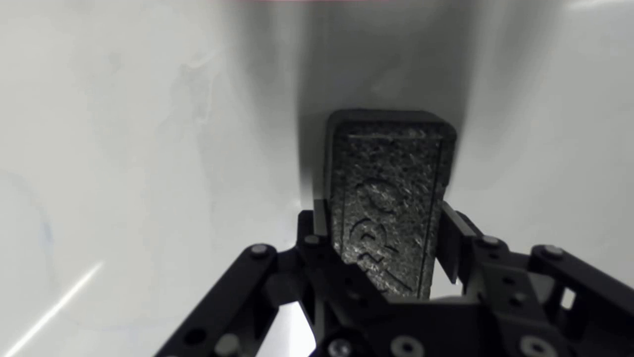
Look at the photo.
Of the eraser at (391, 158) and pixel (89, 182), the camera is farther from pixel (89, 182).
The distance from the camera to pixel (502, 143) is 15.6cm.
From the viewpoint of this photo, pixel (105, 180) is 15.9cm away.
